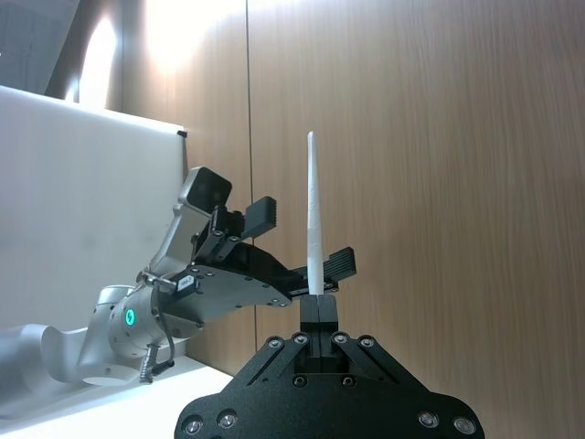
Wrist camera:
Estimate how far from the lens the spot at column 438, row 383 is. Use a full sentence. The spot at column 438, row 383 sits 485 mm from the camera.
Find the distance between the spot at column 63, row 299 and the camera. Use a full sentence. The scene depth at the spot at column 63, row 299 is 876 mm.
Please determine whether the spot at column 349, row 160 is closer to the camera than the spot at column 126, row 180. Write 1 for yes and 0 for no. 1
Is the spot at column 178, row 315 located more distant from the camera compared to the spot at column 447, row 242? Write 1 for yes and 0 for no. 0
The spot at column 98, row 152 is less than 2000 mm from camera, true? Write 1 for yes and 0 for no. 1
